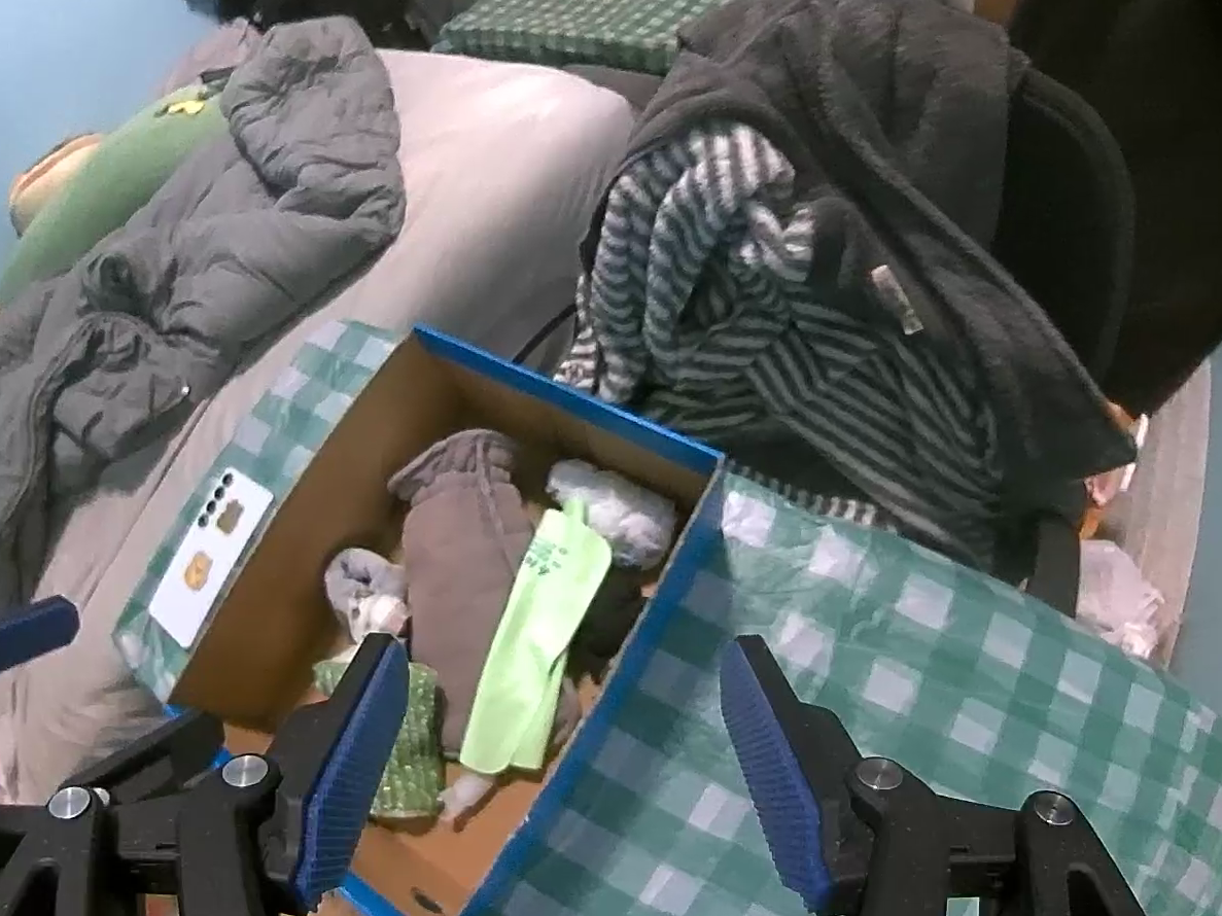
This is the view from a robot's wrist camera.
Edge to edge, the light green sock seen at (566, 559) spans four centimetres.
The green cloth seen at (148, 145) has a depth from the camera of one hundred seven centimetres.
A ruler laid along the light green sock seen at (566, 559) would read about eighteen centimetres.
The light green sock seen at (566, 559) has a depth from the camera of thirty-nine centimetres.
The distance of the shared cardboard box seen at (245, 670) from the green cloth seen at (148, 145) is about one hundred thirty-six centimetres.
